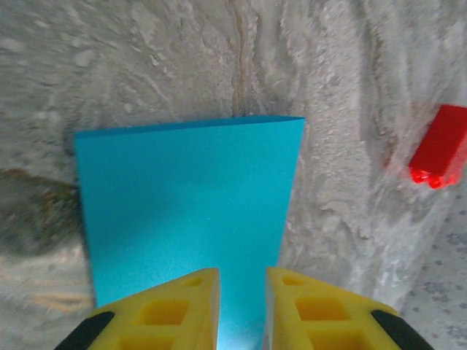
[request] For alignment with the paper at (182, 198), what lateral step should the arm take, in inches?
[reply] left 0.8
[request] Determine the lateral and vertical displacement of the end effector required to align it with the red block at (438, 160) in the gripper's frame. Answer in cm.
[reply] right 19.2 and down 3.4
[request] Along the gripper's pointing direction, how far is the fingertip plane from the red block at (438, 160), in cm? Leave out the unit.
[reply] 18.7
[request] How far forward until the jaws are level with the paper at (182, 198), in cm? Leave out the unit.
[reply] 2.1
